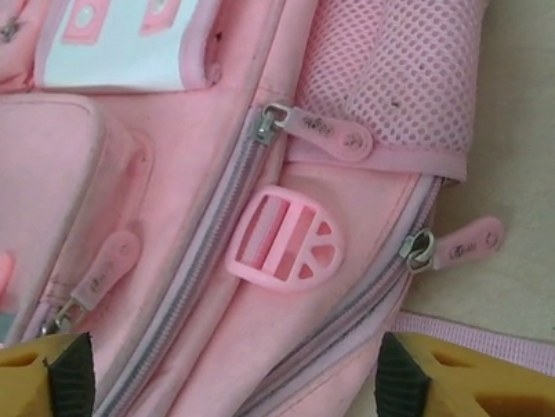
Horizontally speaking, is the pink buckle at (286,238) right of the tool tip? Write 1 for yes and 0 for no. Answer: 1
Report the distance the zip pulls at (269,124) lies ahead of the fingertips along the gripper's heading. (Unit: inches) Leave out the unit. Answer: 3.9
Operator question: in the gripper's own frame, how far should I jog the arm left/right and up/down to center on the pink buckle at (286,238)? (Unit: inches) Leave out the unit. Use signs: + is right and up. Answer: 0.6, -0.8
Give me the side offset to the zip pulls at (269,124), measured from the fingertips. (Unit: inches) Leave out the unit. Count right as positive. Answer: 0.4
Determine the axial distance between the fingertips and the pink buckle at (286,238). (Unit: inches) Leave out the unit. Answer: 2.8
